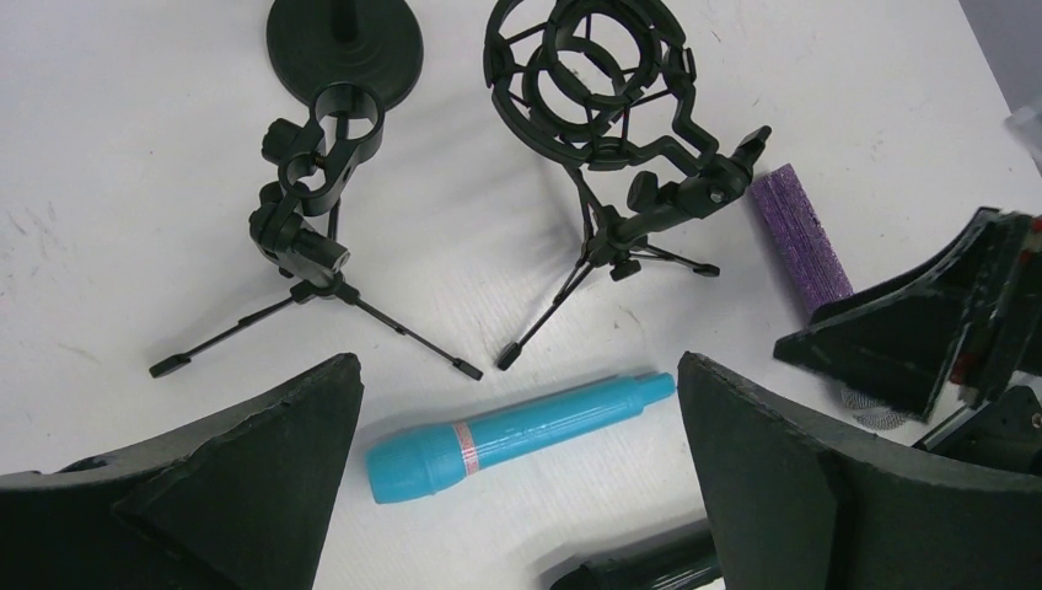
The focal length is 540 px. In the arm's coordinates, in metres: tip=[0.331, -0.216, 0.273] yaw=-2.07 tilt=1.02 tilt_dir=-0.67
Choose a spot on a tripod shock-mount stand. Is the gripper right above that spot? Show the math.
Tripod shock-mount stand: at (617, 245)
Where the gripper would land: (440, 365)
Offset right in the image ≈ 0.109 m
Offset up in the image ≈ 0.080 m
Image right, in the arm's axes = (cos(yaw), sin(yaw)) = (cos(-2.07), sin(-2.07)) = (-0.479, -0.878)
Image up, in the arm's axes = (-sin(yaw), cos(yaw)) = (0.878, -0.479)
Move = offset right × image right + offset up × image up = 0.109 × (-0.479, -0.878) + 0.080 × (0.878, -0.479) = (0.018, -0.134) m
Goal = tip + move = (0.331, -0.216) + (0.018, -0.134) = (0.349, -0.350) m
Distance to move = √(0.018² + (-0.134)²) = 0.135 m
Lined up (within 0.02 m)? 0.135 ≥ 0.02, so no
